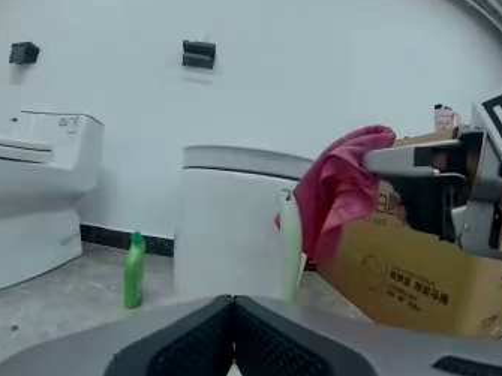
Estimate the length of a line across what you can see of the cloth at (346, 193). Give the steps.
Physical size ≈ 9.3 cm
Opposite edges: (311, 164), (371, 214)
Size in pixels = √((371 - 311)² + (214 - 164)²) = 78 px
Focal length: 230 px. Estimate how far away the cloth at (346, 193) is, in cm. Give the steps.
Distance = focal length · physical size / size in pixels = 230 · 9.3 / 78 = 27.4 cm
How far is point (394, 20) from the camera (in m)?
1.204
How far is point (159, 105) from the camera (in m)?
1.099
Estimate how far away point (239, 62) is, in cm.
112.6
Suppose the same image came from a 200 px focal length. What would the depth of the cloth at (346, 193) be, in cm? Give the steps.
Distance = focal length · physical size / size in pixels = 200 · 9.3 / 78 = 23.8 cm
